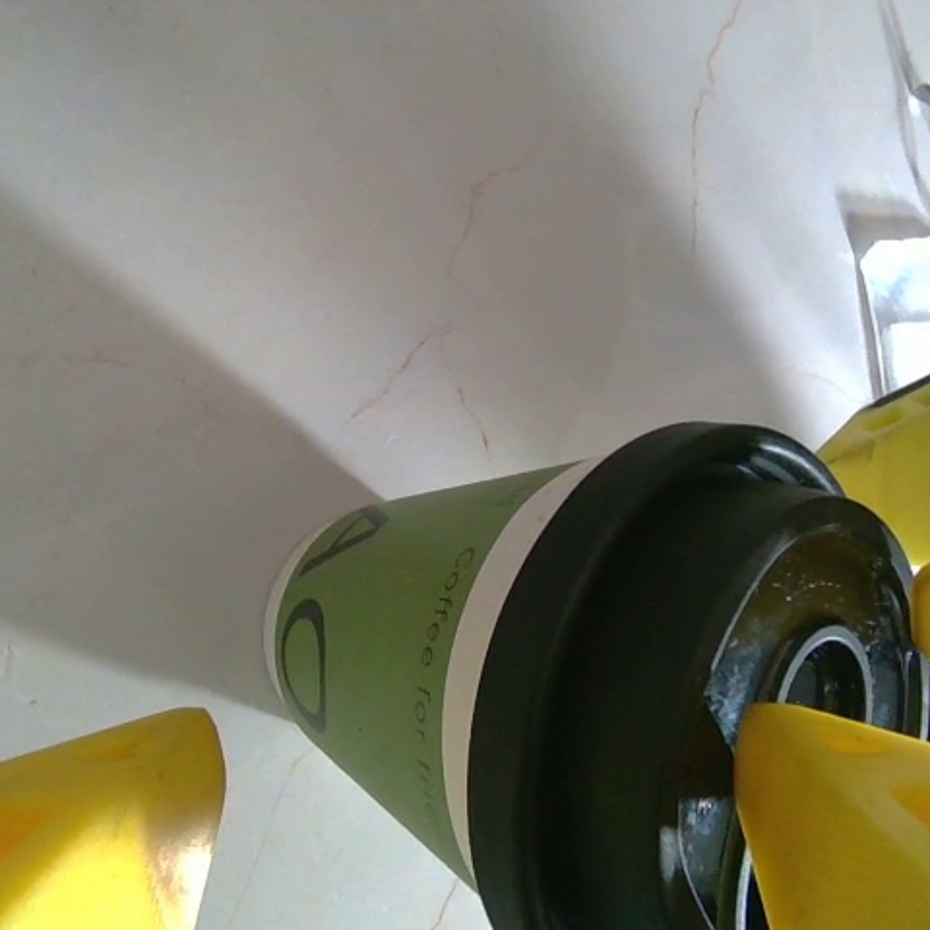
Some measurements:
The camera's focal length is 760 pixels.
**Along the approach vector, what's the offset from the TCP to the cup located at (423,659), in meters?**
0.02 meters.

